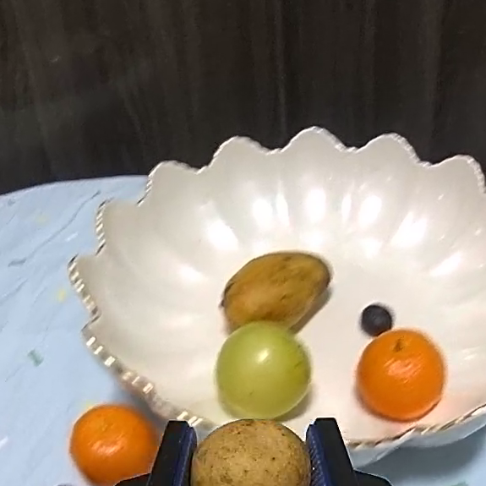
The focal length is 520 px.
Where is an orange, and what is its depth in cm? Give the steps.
Location: (399, 378)
Edges: (390, 418), (412, 330)
Size in the image = √((412 - 390)² + (418 - 330)²) = 91 px
Actual size ≈ 4.5 cm
Distance = focal length · actual size / size in the image = 520 · 4.5 / 91 = 25.7 cm
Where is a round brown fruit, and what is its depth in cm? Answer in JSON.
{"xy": [248, 473], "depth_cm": 10.1}
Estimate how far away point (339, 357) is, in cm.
29.7
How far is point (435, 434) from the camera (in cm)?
19.6
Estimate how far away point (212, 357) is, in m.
0.304
